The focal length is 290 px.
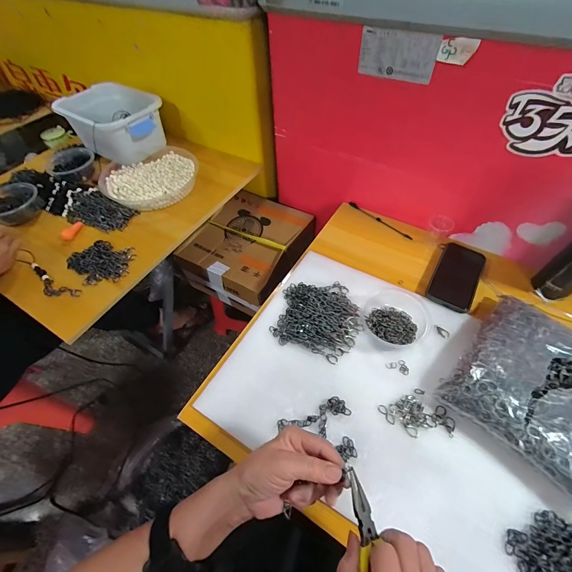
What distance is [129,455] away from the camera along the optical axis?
2.929ft

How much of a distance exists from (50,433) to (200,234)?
88.3 centimetres

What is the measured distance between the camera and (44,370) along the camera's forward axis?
115.2 centimetres

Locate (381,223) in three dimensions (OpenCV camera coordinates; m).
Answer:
(0.233, -0.154, 0.716)

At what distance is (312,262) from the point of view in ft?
2.06

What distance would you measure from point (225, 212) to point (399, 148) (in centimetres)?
52.8

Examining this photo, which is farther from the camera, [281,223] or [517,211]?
[281,223]

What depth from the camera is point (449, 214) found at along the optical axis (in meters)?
0.66

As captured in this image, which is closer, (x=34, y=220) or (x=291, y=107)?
(x=291, y=107)

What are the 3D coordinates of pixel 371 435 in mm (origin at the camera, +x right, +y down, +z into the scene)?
(126, 220, 430)

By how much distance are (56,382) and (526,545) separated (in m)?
1.47

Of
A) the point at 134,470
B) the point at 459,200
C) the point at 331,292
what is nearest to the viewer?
the point at 331,292

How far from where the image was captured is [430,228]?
2.167ft

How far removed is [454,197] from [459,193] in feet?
0.04

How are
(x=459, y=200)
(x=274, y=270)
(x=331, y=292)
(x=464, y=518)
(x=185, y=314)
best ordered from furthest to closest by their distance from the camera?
(x=185, y=314), (x=274, y=270), (x=459, y=200), (x=331, y=292), (x=464, y=518)

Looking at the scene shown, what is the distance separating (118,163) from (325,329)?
796mm

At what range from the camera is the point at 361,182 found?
709 mm

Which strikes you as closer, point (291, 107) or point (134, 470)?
point (291, 107)

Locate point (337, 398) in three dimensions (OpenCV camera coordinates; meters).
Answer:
(0.080, 0.178, 0.459)

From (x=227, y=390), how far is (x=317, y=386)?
148mm

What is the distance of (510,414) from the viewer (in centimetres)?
39.3

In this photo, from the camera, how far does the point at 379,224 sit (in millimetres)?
711

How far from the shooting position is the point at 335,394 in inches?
18.29
